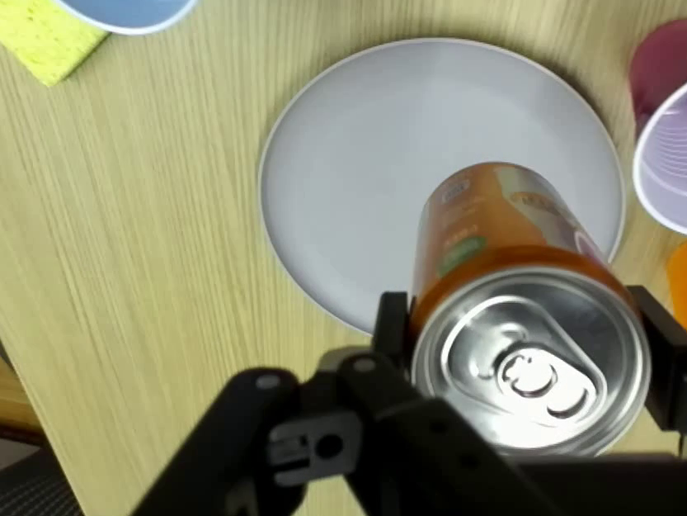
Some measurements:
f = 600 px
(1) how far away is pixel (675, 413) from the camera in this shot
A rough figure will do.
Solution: 5 inches.
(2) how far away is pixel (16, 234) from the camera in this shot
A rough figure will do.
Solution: 22 inches.
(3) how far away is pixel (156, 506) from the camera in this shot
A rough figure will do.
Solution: 4 inches.
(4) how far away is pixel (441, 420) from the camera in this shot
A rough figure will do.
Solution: 4 inches.
